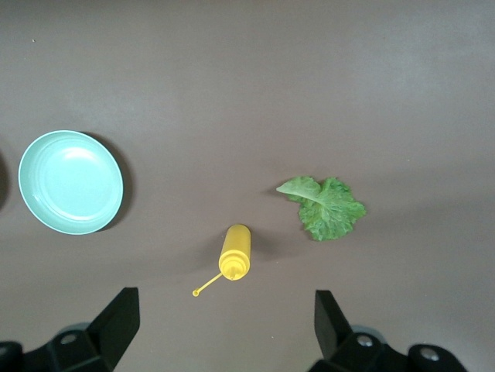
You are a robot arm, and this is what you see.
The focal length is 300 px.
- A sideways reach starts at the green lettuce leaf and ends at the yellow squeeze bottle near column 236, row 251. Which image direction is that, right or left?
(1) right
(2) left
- (2)
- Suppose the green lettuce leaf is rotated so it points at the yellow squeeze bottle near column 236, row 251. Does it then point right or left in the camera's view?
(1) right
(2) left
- (2)
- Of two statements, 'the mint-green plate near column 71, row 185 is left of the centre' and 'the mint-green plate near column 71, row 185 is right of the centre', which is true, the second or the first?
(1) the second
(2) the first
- (2)
